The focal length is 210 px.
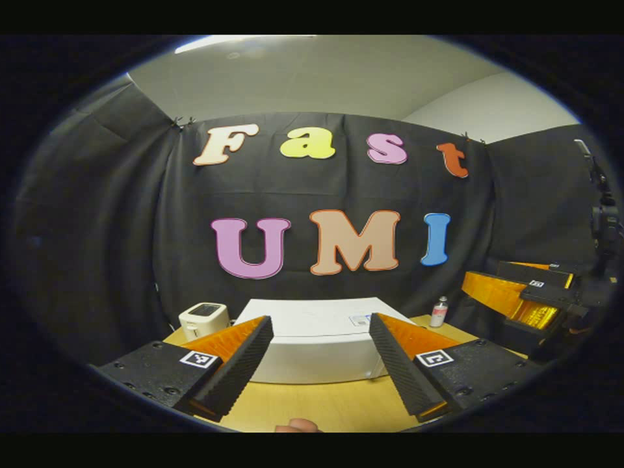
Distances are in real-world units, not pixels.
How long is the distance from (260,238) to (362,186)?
458mm

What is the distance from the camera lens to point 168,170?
28.38 inches

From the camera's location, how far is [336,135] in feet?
2.59

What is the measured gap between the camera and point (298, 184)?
0.77 m

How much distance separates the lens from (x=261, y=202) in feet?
2.49

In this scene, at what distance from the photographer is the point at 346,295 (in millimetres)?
776

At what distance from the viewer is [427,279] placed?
80.6cm

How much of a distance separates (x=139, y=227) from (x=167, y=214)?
148 mm

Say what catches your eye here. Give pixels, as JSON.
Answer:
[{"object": "microwave oven", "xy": [318, 348]}]

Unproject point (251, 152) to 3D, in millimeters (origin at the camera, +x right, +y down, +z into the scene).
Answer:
(-248, -377, 760)

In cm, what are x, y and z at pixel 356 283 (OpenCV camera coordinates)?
(17.5, 22.2, 78.0)

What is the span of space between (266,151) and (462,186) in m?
0.95

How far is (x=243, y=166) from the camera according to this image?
75.7cm

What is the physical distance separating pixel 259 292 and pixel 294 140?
70.4cm

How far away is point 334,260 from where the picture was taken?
2.530 ft
